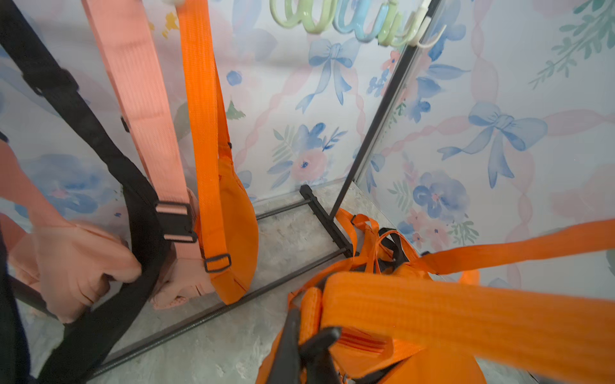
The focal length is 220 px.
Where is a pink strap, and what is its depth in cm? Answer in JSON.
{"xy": [118, 19], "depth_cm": 16.5}
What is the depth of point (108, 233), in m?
0.258
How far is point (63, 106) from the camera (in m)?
0.211
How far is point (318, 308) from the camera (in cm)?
8.3
